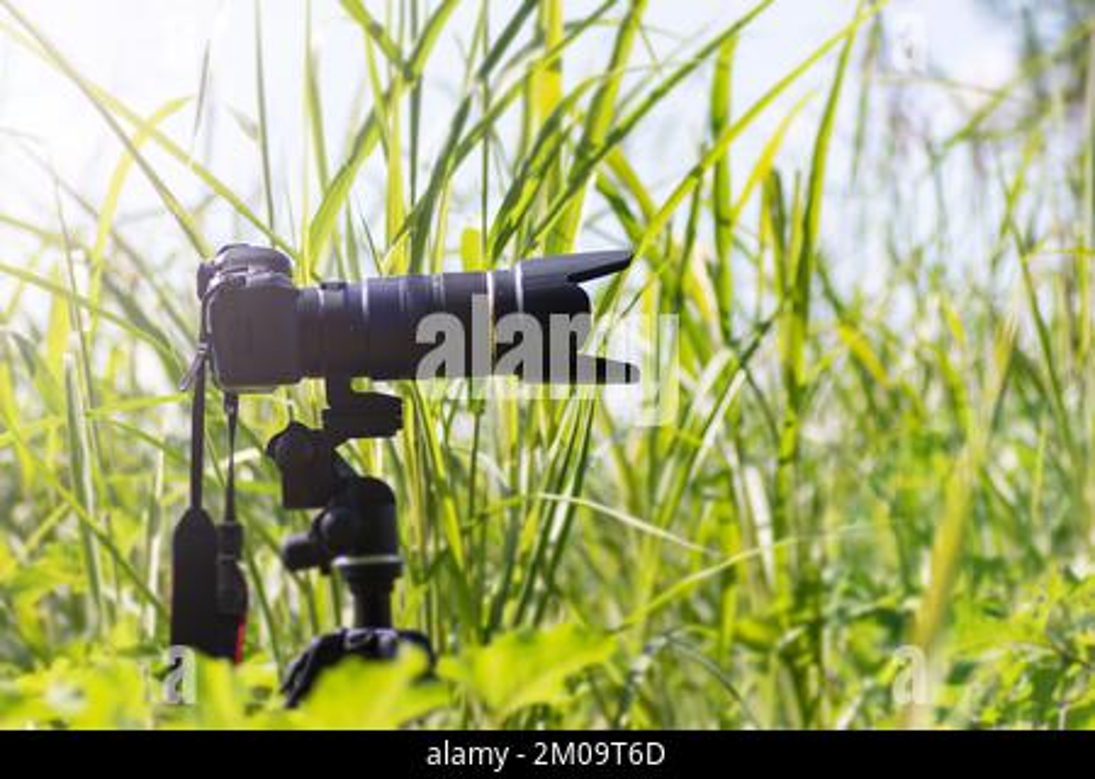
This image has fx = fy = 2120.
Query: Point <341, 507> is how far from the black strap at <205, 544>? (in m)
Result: Roughly 0.13 meters.
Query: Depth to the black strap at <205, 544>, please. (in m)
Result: Roughly 1.65 meters.
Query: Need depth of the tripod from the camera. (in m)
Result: Roughly 1.73 meters.
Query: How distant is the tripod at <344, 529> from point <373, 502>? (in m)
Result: Roughly 0.03 meters.
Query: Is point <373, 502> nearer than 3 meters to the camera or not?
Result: Yes.
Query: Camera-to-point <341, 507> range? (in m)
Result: Roughly 1.74 meters.
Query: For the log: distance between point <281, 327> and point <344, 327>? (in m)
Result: Roughly 0.05 meters.
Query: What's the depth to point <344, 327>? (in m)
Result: Roughly 1.69 meters.
